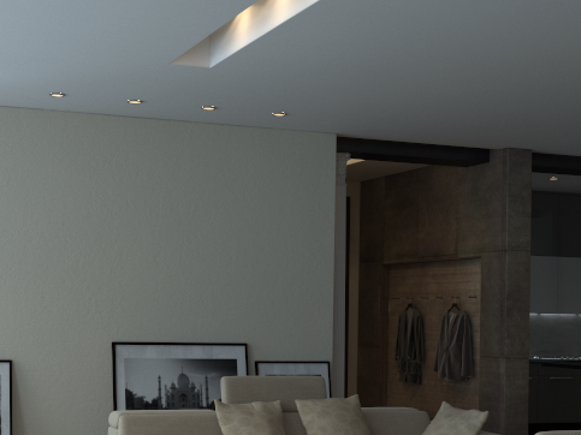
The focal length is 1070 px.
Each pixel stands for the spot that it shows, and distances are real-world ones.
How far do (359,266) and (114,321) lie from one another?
4.81 metres

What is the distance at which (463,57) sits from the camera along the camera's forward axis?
22.2 feet

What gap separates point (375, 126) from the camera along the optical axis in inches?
363

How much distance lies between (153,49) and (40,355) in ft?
9.74

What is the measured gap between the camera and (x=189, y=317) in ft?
29.1

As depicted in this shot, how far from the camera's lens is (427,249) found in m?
11.5

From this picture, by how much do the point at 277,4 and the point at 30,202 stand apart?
3231 millimetres

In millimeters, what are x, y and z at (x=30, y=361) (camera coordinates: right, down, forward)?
(-2061, 1138, 8289)

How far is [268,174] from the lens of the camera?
30.4 ft

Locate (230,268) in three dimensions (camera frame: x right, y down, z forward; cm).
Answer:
(-51, 43, 905)

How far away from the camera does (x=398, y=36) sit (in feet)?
20.6

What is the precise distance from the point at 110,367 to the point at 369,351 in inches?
181

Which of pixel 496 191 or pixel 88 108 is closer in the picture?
pixel 88 108

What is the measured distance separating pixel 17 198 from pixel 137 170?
1.03 metres

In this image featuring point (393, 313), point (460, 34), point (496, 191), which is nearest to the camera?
point (460, 34)

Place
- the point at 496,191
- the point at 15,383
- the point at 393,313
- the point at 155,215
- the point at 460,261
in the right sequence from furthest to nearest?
the point at 393,313 → the point at 460,261 → the point at 496,191 → the point at 155,215 → the point at 15,383

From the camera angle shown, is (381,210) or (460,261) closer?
(460,261)

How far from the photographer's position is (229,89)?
25.4 feet

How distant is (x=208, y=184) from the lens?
902cm

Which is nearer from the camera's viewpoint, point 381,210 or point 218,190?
point 218,190

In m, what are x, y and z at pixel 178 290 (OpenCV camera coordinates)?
(-0.93, 0.61, 8.84)

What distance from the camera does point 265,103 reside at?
8.26 metres

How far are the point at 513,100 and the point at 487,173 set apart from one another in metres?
2.50
